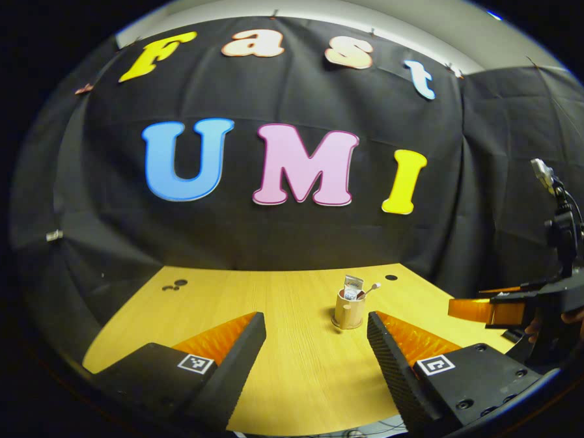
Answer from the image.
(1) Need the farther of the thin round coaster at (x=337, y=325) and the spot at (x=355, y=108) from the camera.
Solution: The spot at (x=355, y=108)
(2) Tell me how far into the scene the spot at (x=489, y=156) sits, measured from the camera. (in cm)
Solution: 58.1cm
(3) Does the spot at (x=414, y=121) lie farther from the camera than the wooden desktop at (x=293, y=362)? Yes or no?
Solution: Yes
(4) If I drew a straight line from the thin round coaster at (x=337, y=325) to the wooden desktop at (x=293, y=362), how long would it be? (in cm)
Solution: 18.2cm
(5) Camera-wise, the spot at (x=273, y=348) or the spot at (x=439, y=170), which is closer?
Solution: The spot at (x=273, y=348)
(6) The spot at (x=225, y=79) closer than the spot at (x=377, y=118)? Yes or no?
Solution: Yes
